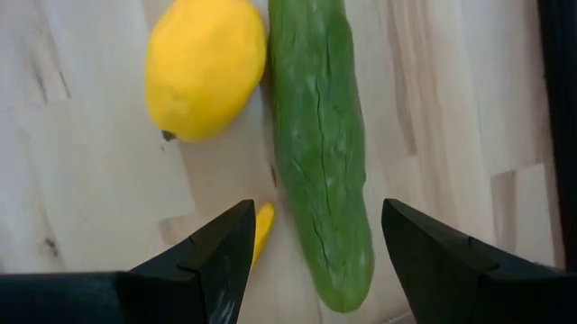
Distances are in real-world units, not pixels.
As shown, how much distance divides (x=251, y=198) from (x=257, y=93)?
58 mm

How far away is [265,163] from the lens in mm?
165

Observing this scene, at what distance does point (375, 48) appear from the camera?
170mm

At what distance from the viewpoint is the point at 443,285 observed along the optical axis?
2.80 inches

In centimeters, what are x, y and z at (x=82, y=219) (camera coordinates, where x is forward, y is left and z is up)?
(15.1, 10.9, -2.9)

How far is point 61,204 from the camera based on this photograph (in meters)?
0.149

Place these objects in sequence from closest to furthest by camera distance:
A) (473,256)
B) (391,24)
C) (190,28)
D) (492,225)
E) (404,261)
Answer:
1. (473,256)
2. (404,261)
3. (190,28)
4. (391,24)
5. (492,225)

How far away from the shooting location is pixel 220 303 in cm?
7.1

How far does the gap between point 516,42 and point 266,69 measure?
160 mm

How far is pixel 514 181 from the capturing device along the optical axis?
0.191 metres

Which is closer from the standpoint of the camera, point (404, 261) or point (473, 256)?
point (473, 256)

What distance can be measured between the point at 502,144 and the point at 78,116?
24.7 centimetres

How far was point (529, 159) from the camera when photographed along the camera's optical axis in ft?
0.631

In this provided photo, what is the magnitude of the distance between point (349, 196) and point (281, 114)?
0.049m

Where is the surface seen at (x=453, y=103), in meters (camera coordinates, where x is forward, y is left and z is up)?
(0.181, -0.099, 0.038)

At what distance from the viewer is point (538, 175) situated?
7.64 inches

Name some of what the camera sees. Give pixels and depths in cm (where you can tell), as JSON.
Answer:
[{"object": "green cucumber", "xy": [321, 154], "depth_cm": 13.2}, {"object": "small yellow chilli", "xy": [261, 229]}, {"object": "lemon", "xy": [206, 67], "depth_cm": 11.5}]

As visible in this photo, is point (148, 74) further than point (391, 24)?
No
